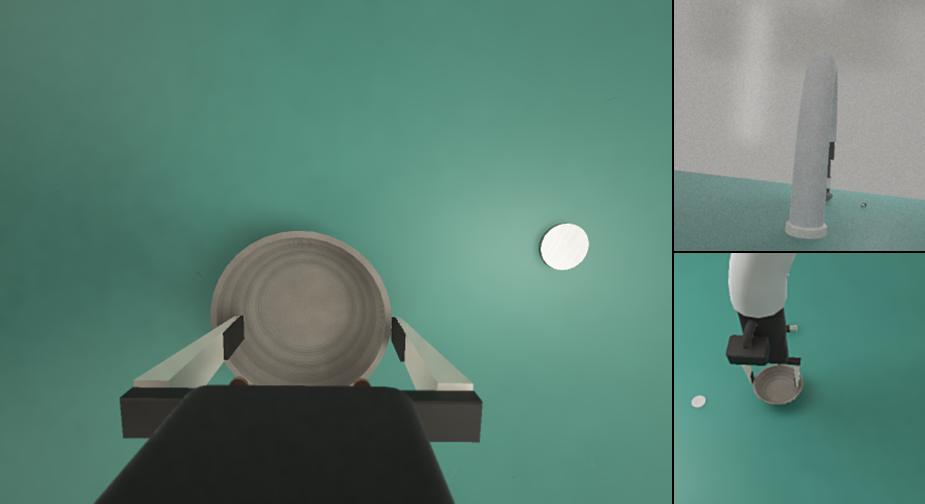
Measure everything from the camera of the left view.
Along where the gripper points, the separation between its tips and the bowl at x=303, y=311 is 0.6 in.
